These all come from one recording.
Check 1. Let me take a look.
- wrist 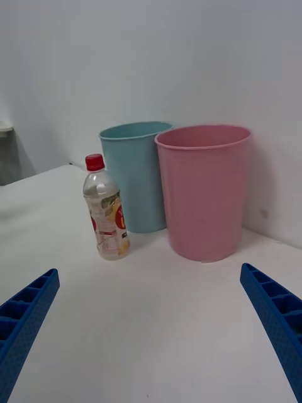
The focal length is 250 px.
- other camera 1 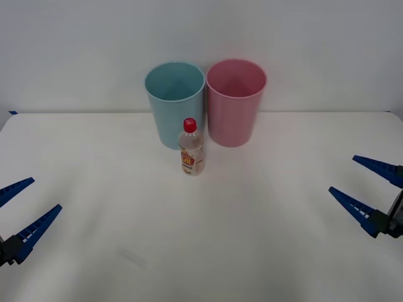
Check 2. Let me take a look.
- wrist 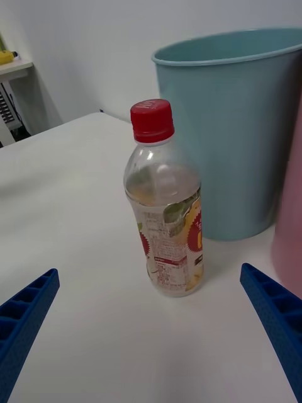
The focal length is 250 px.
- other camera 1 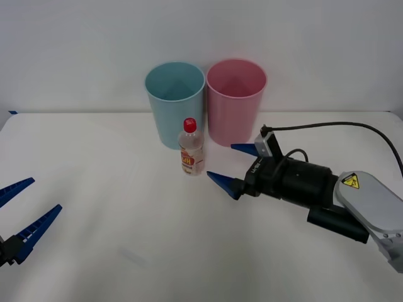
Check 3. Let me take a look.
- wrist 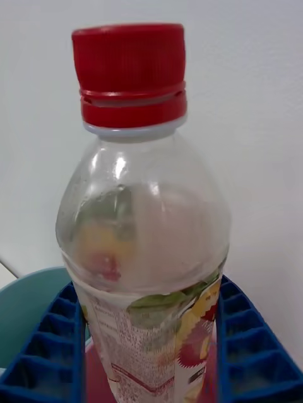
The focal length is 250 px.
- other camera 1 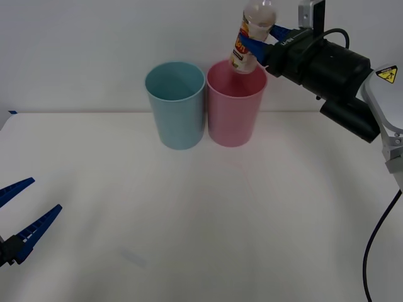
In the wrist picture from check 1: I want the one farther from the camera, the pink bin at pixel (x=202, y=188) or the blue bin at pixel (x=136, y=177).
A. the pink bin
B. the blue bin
B.
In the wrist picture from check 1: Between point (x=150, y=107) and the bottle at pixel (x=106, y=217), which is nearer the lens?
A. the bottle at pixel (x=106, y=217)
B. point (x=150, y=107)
A.
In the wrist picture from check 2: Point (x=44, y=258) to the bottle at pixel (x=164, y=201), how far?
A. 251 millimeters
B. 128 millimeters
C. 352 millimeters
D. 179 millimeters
A.
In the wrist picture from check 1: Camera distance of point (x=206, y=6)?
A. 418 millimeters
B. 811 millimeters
A.
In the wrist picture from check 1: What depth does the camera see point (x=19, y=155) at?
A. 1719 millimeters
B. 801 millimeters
A.
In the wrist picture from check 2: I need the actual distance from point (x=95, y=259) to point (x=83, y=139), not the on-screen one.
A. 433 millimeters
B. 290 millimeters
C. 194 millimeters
A.
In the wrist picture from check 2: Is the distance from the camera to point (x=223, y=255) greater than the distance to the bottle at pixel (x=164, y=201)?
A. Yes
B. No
A.
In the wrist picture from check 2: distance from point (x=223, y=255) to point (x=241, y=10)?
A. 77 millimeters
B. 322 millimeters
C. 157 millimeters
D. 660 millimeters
B.
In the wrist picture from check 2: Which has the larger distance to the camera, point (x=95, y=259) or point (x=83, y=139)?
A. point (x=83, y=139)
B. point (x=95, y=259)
A.
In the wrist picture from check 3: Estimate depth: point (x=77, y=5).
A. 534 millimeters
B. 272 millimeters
B.
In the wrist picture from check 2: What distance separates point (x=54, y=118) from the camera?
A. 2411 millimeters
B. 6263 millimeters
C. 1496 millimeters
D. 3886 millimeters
C.
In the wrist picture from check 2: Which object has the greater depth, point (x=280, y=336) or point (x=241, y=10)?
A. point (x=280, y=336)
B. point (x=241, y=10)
B.
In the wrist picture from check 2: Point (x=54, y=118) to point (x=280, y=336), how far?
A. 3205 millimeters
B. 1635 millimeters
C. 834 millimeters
B.
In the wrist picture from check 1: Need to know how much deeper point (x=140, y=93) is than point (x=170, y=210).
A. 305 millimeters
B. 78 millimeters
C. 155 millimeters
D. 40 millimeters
C.
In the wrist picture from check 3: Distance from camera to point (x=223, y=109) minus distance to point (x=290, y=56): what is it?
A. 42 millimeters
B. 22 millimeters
A.
